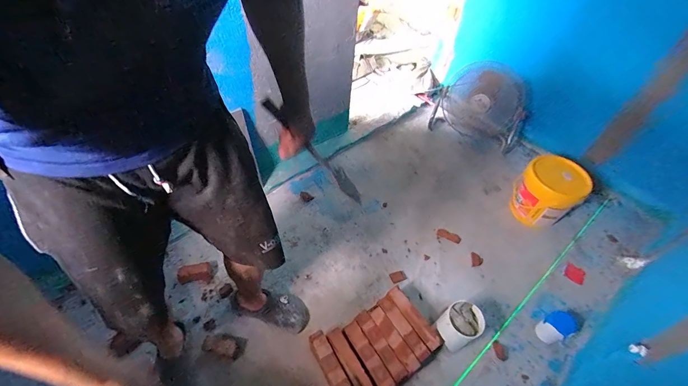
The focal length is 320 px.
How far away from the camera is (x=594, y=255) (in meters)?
1.417

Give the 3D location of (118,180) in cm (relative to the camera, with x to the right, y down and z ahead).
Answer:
(-37.1, -2.1, 52.9)

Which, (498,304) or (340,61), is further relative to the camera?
(340,61)

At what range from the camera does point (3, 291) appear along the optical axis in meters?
0.338

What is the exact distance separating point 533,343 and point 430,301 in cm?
36.5

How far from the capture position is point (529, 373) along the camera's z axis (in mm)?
1058

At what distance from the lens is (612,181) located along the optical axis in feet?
5.181

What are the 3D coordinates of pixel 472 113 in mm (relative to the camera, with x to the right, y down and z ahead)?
(692, -432, 1741)

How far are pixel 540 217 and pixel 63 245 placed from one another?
5.107 feet

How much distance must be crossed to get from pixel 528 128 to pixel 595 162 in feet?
1.124

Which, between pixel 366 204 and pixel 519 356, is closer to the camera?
pixel 519 356

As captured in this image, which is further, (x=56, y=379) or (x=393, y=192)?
(x=393, y=192)

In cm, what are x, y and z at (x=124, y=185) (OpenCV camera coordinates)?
(-36.9, -1.3, 54.1)

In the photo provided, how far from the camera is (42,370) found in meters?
0.371

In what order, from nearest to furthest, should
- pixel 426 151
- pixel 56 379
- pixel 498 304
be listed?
1. pixel 56 379
2. pixel 498 304
3. pixel 426 151

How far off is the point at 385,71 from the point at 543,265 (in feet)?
4.882

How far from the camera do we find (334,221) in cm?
142.8

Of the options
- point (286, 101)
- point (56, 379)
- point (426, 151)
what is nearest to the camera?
point (56, 379)

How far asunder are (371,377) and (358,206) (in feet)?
2.458

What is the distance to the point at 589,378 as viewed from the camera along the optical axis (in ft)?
3.471

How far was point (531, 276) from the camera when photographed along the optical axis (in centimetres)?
133.7

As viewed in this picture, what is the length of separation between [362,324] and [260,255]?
18.02 inches

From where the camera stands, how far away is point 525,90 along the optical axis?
1.484 meters
